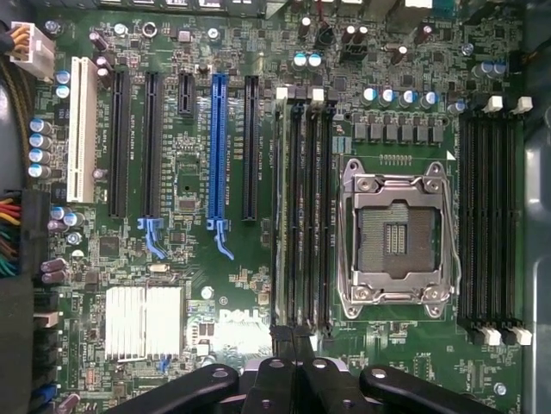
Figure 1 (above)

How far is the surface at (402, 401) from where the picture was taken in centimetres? Roughly 8.5 cm
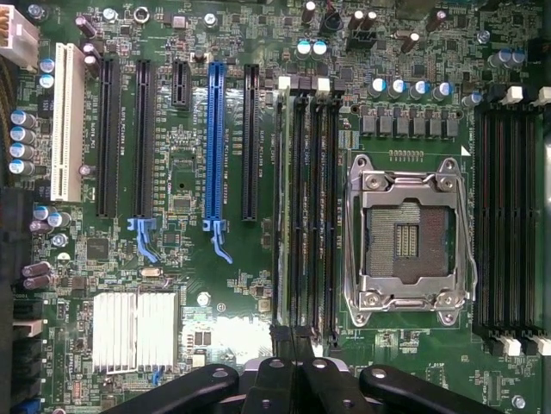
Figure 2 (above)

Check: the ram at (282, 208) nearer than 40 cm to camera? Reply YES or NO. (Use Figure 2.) YES
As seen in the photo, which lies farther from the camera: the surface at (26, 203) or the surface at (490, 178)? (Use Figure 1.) The surface at (490, 178)
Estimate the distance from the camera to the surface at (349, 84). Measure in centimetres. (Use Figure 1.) Roughly 22.6 cm
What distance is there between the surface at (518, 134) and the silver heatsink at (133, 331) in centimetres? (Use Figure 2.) Roughly 26.2 cm
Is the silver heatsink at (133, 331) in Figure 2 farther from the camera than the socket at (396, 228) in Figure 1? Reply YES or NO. NO
